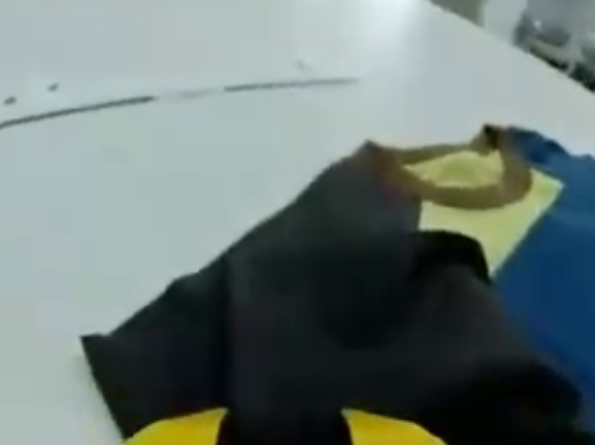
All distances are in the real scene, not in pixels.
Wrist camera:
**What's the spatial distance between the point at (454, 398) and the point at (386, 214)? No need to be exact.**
about 10 cm

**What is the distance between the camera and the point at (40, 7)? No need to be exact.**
about 44 cm

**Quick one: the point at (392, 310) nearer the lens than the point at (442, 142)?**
yes

